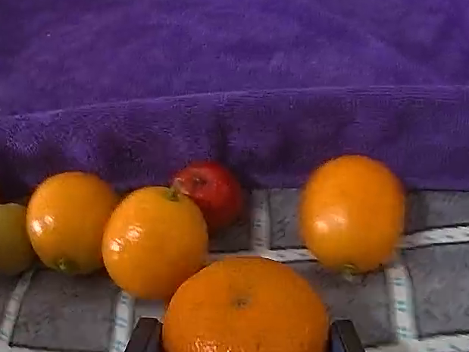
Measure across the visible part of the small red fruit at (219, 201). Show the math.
Real span: about 2.4 cm
Edges: (190, 165), (236, 222)
Span in the image = sqrt((236 - 190)^2 + (222 - 165)^2) = 73 px
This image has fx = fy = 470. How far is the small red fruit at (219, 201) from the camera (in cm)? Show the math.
Depth = focal length * real span / span in the image = 470 * 2.4 / 73 = 15.5 cm
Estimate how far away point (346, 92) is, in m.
0.140
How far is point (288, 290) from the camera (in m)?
0.109
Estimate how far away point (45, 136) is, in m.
0.154
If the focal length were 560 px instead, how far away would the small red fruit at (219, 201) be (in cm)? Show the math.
Depth = focal length * real span / span in the image = 560 * 2.4 / 73 = 18.4 cm
